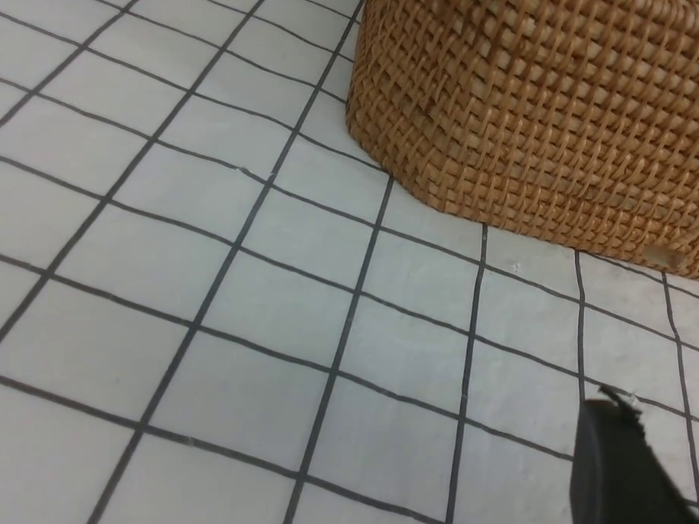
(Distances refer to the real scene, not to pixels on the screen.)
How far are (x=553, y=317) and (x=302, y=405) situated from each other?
0.119 metres

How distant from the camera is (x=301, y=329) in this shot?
240 mm

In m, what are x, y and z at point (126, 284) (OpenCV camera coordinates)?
(-0.072, 0.008, 0.232)

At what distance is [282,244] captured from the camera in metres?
0.265

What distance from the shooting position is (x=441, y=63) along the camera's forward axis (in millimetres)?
270

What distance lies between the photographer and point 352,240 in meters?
0.277

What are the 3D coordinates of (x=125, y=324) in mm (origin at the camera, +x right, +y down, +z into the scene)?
(-69, 20, 222)

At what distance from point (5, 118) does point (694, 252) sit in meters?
0.295

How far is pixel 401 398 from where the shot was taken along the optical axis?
232 mm

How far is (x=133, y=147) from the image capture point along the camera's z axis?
0.908 feet

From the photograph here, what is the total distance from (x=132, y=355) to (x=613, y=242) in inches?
8.41

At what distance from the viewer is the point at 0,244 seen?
9.01 inches

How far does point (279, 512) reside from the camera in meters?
0.194

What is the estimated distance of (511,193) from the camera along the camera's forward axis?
0.294 meters

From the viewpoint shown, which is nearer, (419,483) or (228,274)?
(419,483)

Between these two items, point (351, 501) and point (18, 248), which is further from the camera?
point (18, 248)

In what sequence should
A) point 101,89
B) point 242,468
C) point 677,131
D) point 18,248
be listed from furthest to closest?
1. point 101,89
2. point 677,131
3. point 18,248
4. point 242,468

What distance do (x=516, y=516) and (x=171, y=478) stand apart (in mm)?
105

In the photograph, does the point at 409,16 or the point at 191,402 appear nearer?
the point at 191,402

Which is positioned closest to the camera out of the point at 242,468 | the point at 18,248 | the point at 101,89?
the point at 242,468

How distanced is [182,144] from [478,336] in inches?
5.54

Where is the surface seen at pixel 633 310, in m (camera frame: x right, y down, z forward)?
(0.127, 0.022, 0.300)

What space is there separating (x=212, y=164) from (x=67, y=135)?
0.053 m
